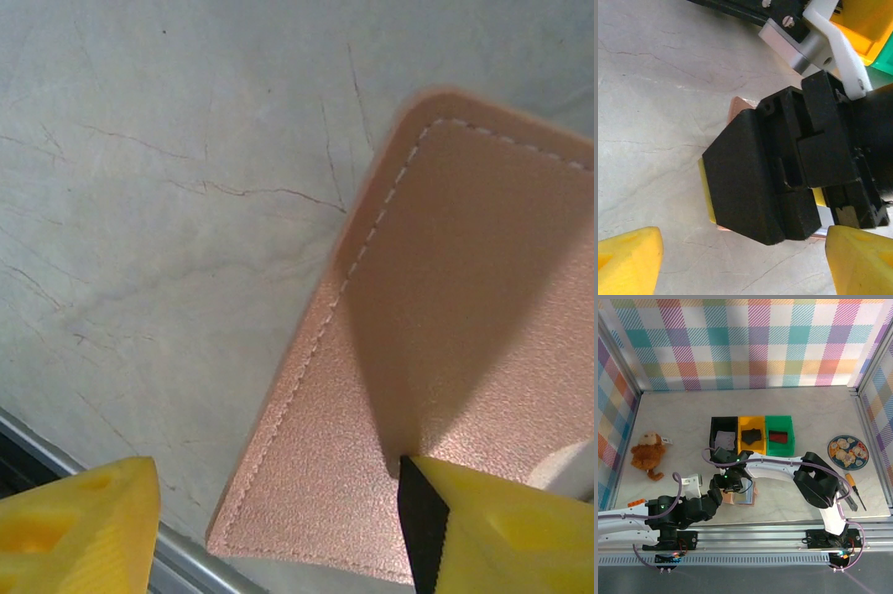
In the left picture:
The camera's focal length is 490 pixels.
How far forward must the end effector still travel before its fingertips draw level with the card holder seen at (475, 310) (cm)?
2.0 cm
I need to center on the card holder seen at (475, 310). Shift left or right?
Right
